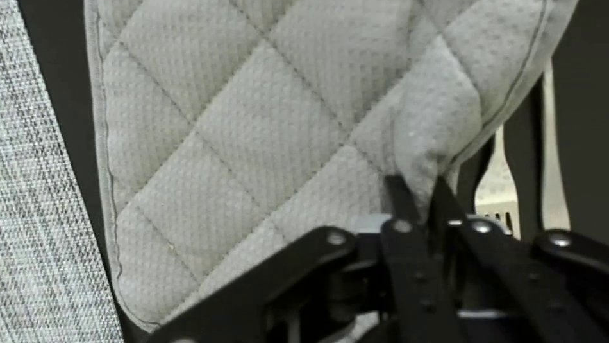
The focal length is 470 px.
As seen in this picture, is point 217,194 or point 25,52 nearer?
point 217,194

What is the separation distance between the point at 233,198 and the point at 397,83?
0.09m

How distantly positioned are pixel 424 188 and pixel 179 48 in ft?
0.38

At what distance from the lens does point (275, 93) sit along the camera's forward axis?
189mm

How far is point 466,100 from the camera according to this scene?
15.2cm

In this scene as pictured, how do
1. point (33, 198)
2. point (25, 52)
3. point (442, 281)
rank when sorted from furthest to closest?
point (33, 198)
point (25, 52)
point (442, 281)

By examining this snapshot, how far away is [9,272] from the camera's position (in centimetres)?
29.1

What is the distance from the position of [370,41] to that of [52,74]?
0.561ft

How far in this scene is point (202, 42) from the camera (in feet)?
0.64

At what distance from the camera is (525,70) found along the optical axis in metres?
0.15

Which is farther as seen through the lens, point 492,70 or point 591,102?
point 591,102

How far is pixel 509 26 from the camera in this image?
146 millimetres

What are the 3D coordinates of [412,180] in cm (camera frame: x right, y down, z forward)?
(3.7, 0.3, 16.1)

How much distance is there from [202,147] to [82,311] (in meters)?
0.16

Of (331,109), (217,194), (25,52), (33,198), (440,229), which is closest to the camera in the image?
(440,229)

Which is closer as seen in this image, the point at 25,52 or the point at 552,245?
the point at 552,245

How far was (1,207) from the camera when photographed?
275 millimetres

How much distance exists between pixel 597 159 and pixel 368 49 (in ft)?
0.48

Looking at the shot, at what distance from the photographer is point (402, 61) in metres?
0.17

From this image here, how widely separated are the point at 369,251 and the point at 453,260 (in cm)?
2.5

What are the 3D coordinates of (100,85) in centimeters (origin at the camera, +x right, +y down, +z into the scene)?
(-9.6, -4.1, 22.6)

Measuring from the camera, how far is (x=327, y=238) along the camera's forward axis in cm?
11.9

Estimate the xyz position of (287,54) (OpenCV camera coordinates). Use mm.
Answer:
(-7, -46, 183)
